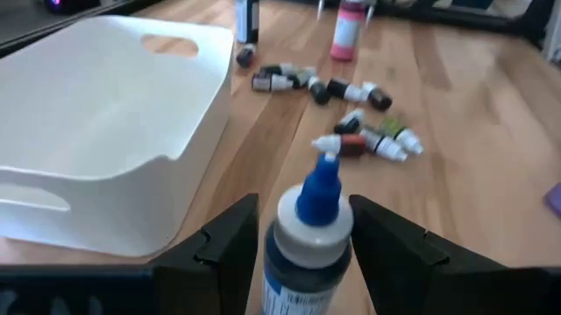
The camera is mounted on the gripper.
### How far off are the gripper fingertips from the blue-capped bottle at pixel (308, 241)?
2.4 cm

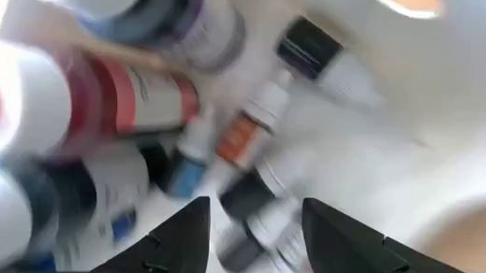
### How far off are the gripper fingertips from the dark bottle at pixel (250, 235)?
3.8 cm

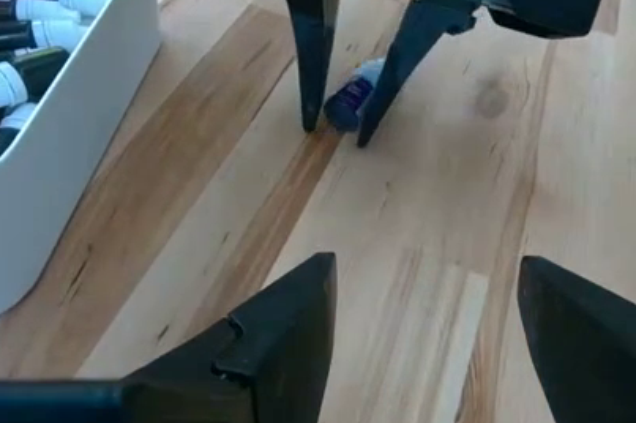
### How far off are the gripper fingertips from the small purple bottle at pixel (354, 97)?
16.0 cm

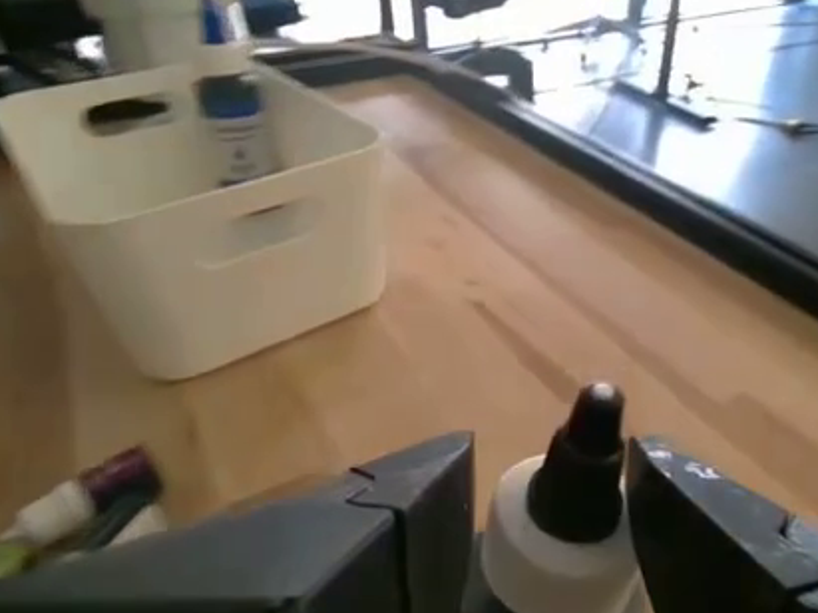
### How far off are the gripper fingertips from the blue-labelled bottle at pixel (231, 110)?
33.6 cm

